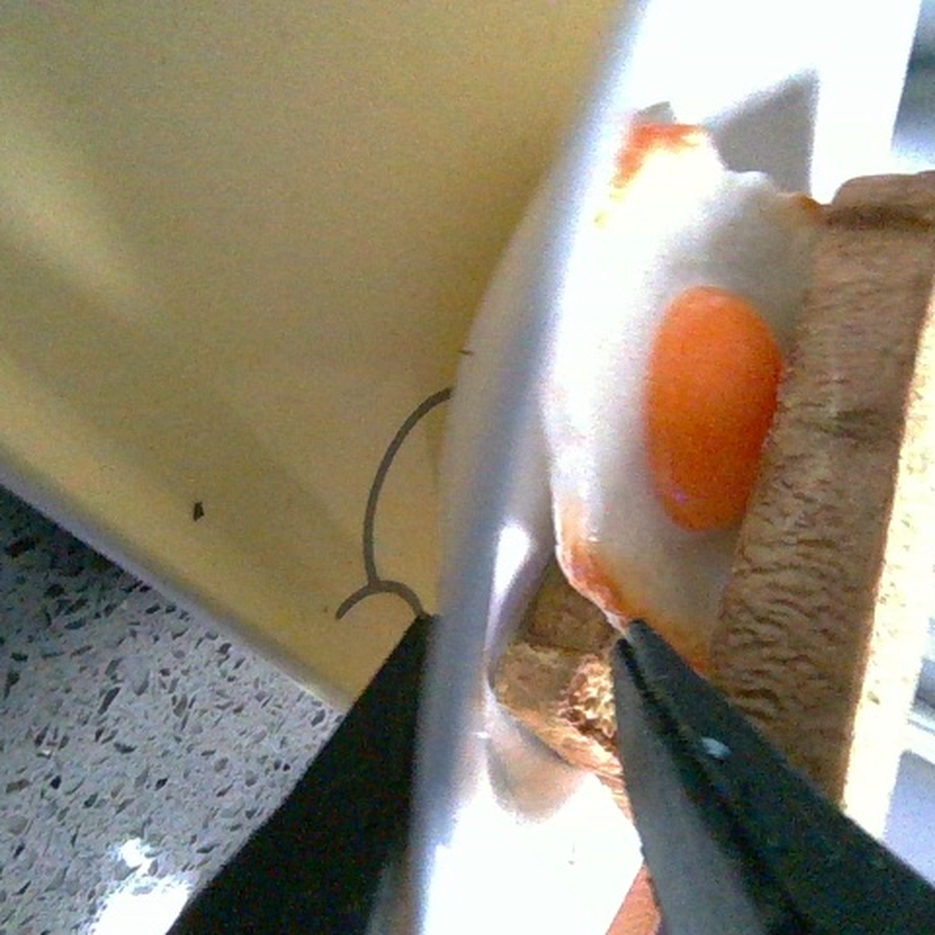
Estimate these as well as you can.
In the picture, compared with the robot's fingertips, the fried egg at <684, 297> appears higher.
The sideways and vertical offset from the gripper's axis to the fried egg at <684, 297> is 2.6 centimeters to the right and 3.3 centimeters up.
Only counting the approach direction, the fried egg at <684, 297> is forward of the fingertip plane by 4.1 centimeters.
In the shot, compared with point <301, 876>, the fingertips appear higher.
